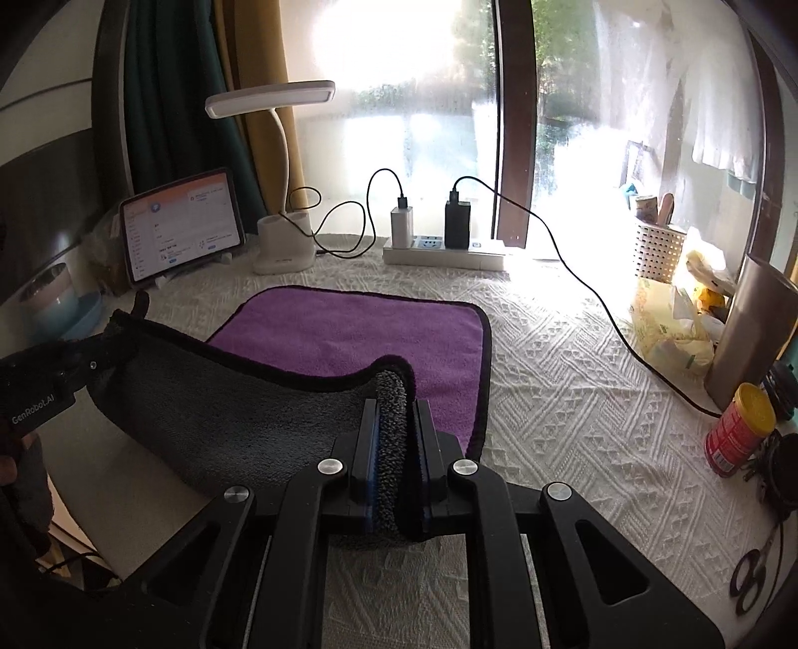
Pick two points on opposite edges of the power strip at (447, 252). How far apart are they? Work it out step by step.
Real size ≈ 18.4 cm
Edges: (383, 248), (505, 256)
Size in the image = √((505 − 383)² + (256 − 248)²) = 122 px
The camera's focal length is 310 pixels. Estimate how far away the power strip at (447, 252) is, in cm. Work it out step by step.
Distance from the camera = focal length × real size ÷ size in the image = 310 × 18.4 ÷ 122 = 46.8 cm
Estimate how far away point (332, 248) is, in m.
0.517
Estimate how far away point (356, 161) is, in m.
0.598
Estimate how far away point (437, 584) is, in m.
0.123
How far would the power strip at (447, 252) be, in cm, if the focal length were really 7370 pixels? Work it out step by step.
Distance from the camera = focal length × real size ÷ size in the image = 7370 × 18.4 ÷ 122 = 1111.5 cm
